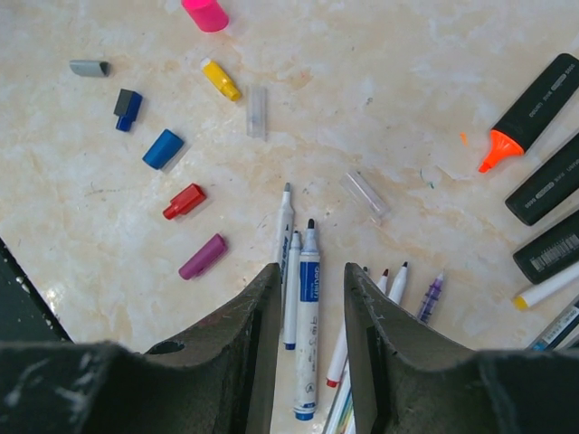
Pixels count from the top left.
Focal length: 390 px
lateral correction for the dark purple pen cap at (212, 250) = Left: 7.9 centimetres.
the red cap at (191, 196) left/right of gripper = Left.
